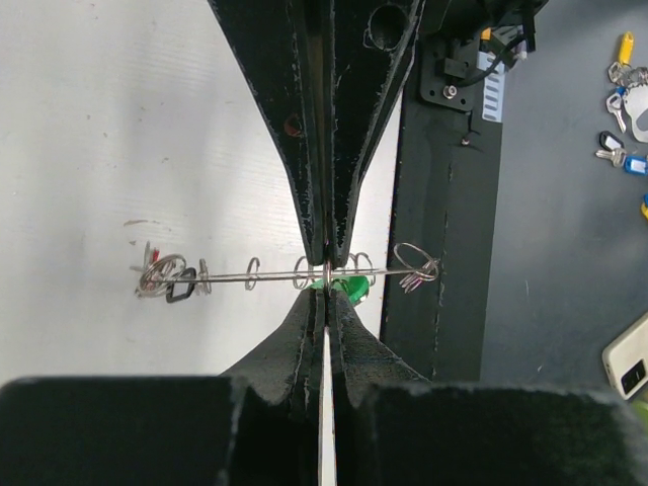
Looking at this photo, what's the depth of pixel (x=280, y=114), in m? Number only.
0.109
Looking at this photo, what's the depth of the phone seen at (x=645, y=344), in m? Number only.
0.585
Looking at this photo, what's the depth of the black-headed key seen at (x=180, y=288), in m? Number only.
0.366
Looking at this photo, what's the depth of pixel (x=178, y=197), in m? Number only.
0.364
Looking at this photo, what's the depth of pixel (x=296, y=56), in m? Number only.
0.100
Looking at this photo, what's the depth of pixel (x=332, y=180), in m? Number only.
0.118
